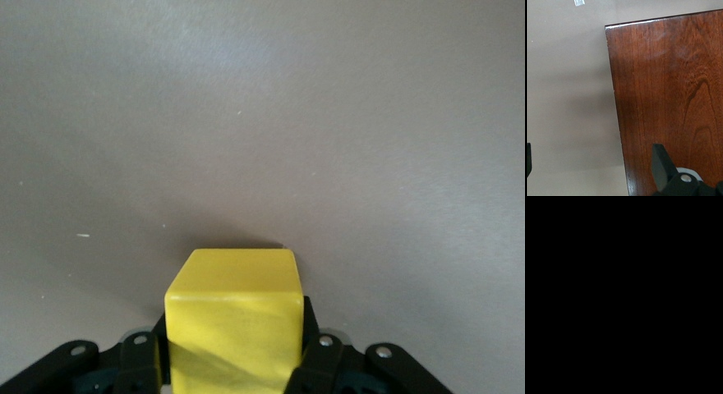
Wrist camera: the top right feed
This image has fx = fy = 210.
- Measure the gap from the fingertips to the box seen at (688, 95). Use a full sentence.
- The box seen at (688, 95) is located 25.1 cm from the end effector's fingertips.
